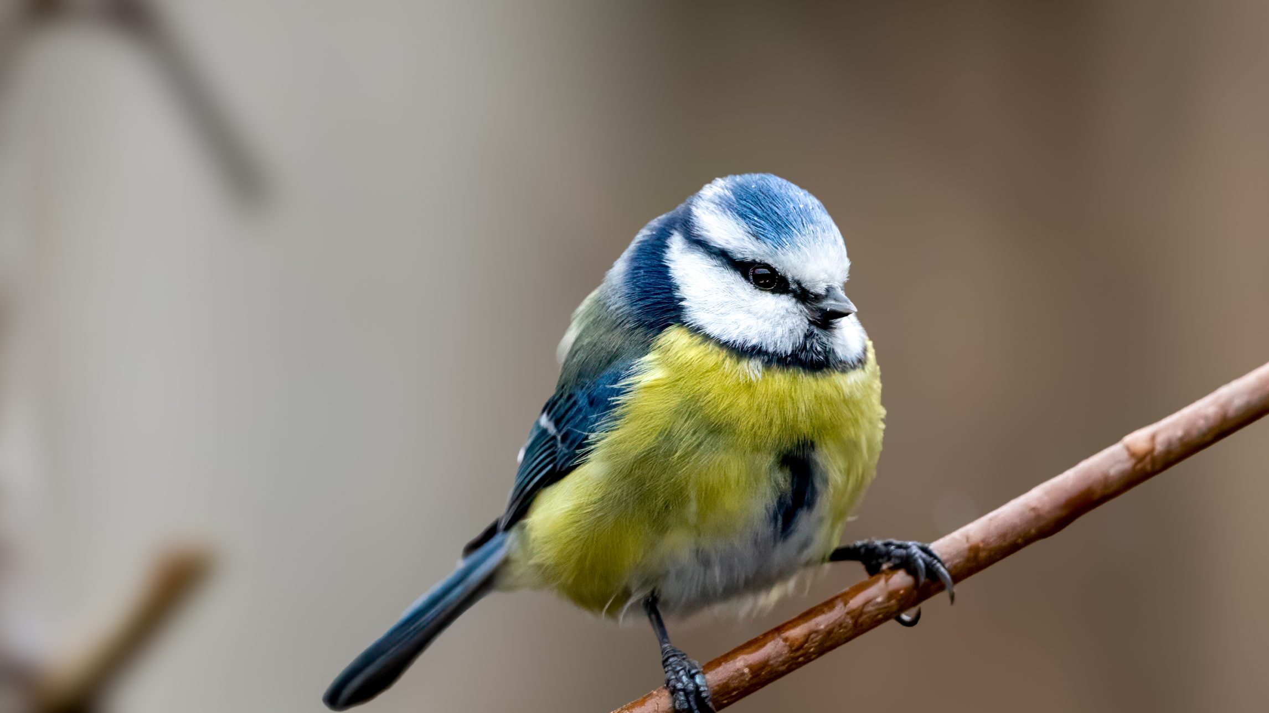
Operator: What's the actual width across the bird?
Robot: Approximately 6.1 cm.
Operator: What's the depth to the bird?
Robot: It's about 22.5 cm away.
